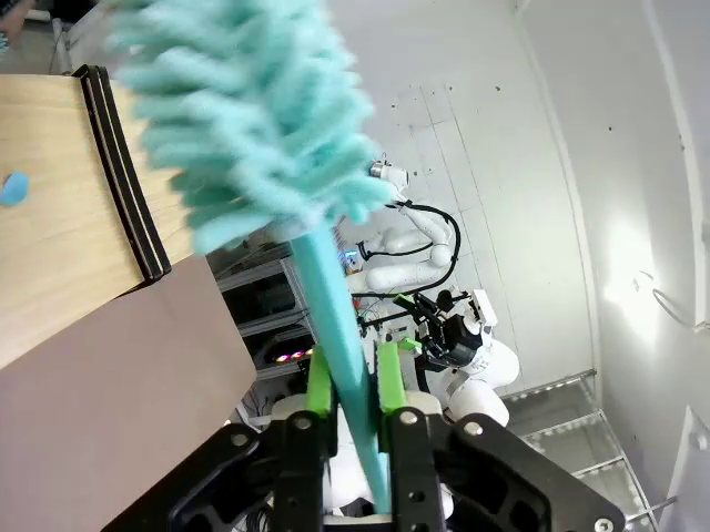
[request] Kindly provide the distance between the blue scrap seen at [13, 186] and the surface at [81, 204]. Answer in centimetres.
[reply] 6.5 centimetres
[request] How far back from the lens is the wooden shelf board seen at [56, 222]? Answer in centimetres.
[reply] 22.8 centimetres
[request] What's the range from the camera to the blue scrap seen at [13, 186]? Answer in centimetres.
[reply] 19.3 centimetres
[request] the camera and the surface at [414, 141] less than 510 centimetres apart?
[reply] Yes
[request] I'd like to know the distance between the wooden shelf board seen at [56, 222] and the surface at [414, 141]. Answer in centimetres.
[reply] 325.4 centimetres
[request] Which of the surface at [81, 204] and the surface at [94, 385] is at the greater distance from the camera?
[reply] The surface at [94, 385]
